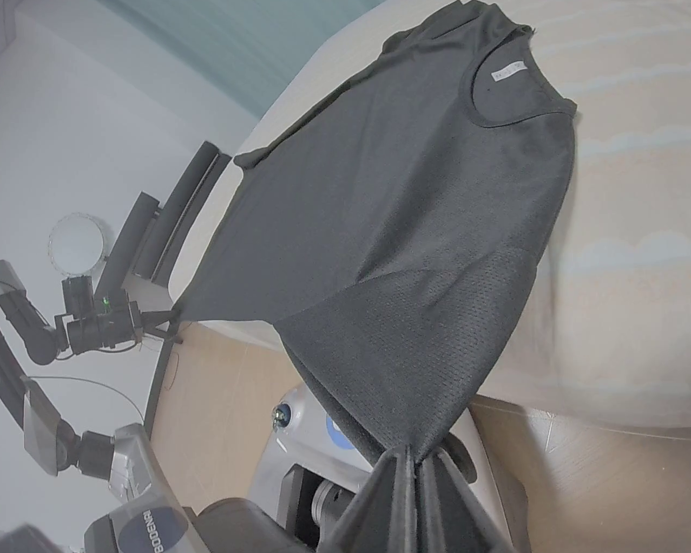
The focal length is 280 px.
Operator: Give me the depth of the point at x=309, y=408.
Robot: Approximately 42.5 cm.
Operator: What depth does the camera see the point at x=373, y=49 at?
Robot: Approximately 52.2 cm.
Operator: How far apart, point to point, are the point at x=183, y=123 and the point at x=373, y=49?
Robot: Approximately 225.8 cm.
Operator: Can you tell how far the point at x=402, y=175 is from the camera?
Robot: Approximately 20.6 cm.
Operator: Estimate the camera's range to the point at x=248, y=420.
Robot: Approximately 103.2 cm.
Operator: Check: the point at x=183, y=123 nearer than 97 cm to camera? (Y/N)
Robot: N.
